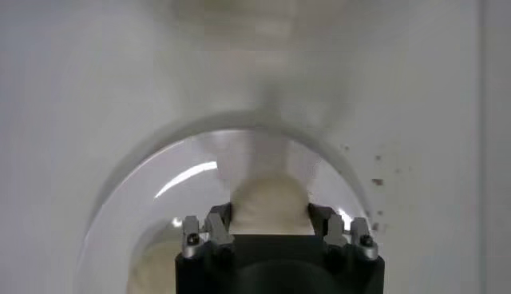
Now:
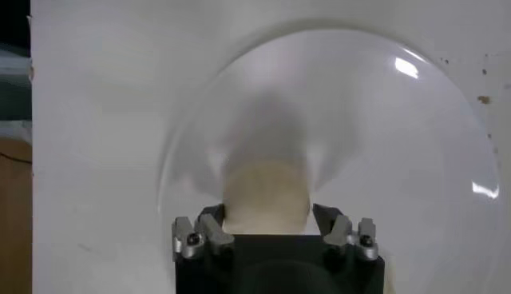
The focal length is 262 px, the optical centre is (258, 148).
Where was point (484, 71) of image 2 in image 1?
[375, 158]
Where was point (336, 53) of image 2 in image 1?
[240, 148]
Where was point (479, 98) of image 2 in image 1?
[373, 181]
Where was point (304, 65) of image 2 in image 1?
[213, 157]
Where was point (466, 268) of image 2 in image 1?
out of view
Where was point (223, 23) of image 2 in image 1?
[150, 114]
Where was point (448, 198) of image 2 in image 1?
hidden
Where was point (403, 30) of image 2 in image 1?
[307, 123]
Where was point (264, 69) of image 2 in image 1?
[178, 161]
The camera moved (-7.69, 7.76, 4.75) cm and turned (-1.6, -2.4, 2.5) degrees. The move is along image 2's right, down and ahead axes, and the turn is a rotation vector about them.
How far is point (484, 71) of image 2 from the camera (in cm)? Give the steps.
In image 1: (375, 158)
Lens distortion: small
Corrected for the turn = (375, 158) rotated by (1.6, 2.4, -2.5) degrees = (389, 145)
Shift in x = 389 - 484 = -95 px
Pixels from centre = 389 - 258 = 131 px
Depth = (focal length × move right - pixels from centre × move ahead) / shift = (262 × (-7.69) - 131 × 4.75) / (-95) = (-2014.78 - 622.25) / (-95) = -2637.03 / (-95) = 27.8 cm
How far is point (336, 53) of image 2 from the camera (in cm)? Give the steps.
In image 1: (240, 148)
Lens distortion: small
Corrected for the turn = (240, 148) rotated by (1.6, 2.4, -2.5) degrees = (251, 141)
Shift in y = 141 - 53 = 88 px
Pixels from centre = 141 - 148 = -7 px
Depth = (focal length × move down - pixels from centre × move ahead) / shift = (262 × 7.76 - (-7) × 4.75) / 88 = (2033.12 - (-33.25)) / 88 = 2066.37 / 88 = 23.5 cm
